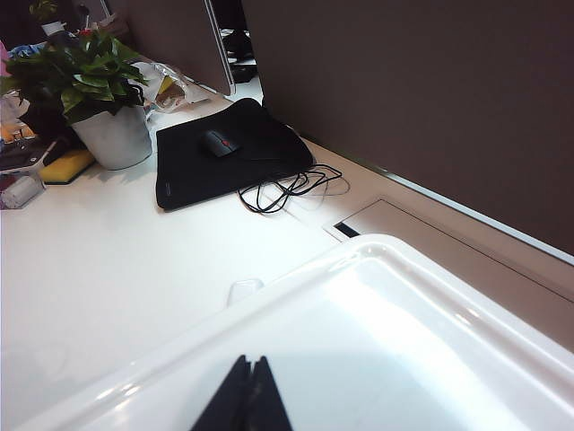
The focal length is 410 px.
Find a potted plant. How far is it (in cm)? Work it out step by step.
Location: (88, 81)
Endpoints: (67, 122), (123, 45)
Span in the image = √((123 − 67)² + (122 − 45)²) = 95 px
True span ≈ 18.4 cm
Depth = focal length × true span ÷ span in the image = 410 × 18.4 ÷ 95 = 79.4 cm
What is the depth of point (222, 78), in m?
1.10
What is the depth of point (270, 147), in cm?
79.8
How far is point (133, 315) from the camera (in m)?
0.52
